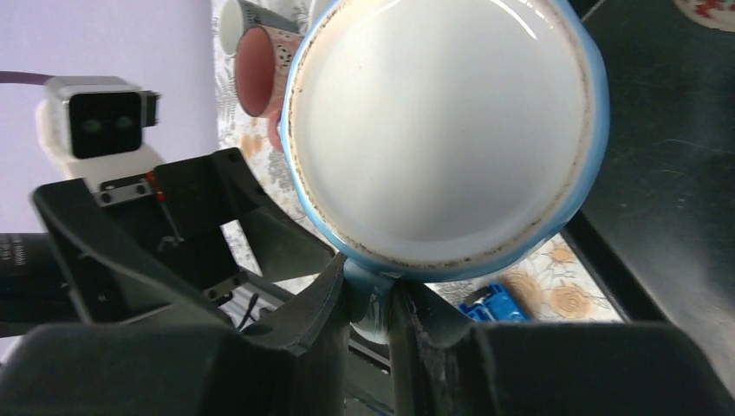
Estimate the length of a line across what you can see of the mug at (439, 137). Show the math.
True size: about 7.3 cm
Edges: (300, 198), (603, 66)
Size in pixels = sqrt((603 - 300)^2 + (198 - 66)^2) = 331 px
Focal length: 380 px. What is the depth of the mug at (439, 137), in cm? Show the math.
Depth = focal length * true size / size in pixels = 380 * 7.3 / 331 = 8.4 cm
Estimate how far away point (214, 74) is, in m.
0.71
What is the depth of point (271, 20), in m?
0.47
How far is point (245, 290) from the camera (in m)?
0.72
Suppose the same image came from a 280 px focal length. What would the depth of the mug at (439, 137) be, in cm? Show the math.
Depth = focal length * true size / size in pixels = 280 * 7.3 / 331 = 6.2 cm
